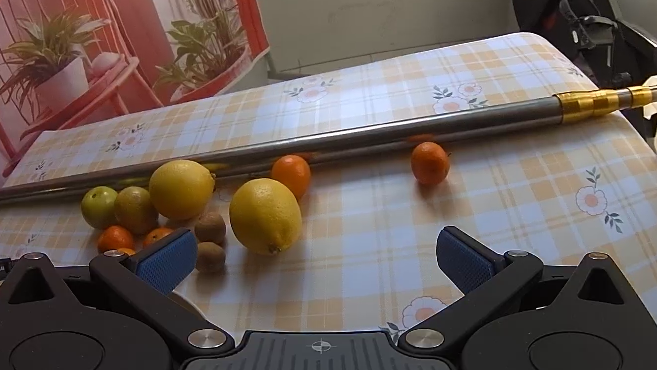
- Which sits further from the lens, the big lemon or the long metal pole?
- The long metal pole
- Could you tell me whether the big lemon would fit into a gap 9.6 centimeters wide?
- Yes
